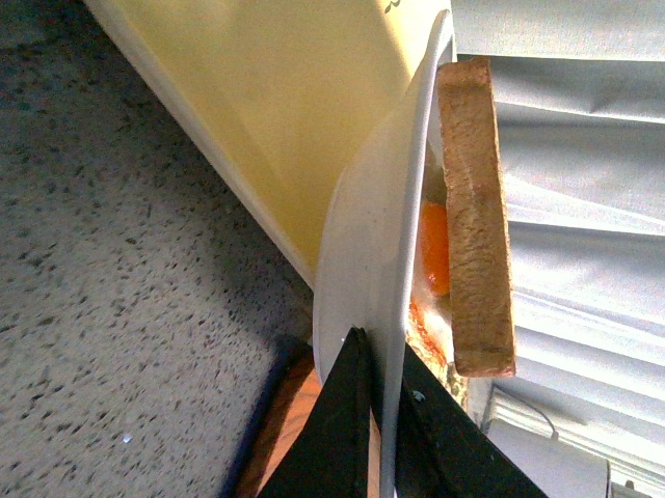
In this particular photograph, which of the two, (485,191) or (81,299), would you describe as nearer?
(81,299)

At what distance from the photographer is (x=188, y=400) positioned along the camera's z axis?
14.2cm

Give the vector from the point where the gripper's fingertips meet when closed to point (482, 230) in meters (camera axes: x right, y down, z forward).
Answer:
(0.038, -0.029, 0.028)

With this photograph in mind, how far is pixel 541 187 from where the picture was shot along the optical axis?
40.6cm

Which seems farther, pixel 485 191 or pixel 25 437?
pixel 485 191

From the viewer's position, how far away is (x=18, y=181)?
0.089 metres

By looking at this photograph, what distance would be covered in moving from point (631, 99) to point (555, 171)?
0.268 ft

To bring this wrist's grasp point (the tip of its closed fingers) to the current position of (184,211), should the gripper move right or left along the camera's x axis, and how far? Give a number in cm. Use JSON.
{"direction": "left", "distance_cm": 5.5}

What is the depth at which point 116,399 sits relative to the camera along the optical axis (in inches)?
4.62

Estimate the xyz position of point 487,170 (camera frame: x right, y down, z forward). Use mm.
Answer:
(50, -27, 132)

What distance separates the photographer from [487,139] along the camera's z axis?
0.438 ft

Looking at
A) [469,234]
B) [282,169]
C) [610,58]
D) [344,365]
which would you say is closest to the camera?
[344,365]

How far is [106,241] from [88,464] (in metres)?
0.062

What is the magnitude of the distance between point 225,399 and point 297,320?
0.168 feet

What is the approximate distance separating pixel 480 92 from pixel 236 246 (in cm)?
10.0

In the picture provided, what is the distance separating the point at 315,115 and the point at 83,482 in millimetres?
153

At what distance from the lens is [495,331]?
125mm

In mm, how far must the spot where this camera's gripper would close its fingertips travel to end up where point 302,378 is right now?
103

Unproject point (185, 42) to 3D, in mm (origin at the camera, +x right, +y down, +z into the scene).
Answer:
(-41, -60, 115)

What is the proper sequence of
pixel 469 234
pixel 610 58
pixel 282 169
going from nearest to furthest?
pixel 469 234 → pixel 282 169 → pixel 610 58

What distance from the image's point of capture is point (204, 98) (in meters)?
0.124

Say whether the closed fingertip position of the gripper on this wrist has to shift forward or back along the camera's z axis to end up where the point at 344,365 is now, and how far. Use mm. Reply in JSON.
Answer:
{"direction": "back", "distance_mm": 19}

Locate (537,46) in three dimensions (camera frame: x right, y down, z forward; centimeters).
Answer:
(15.8, -16.1, 31.5)

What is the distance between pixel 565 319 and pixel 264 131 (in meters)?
0.592

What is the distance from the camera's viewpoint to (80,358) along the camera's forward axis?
0.349ft

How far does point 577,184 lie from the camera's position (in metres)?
0.387

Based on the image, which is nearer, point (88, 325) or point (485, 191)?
point (88, 325)
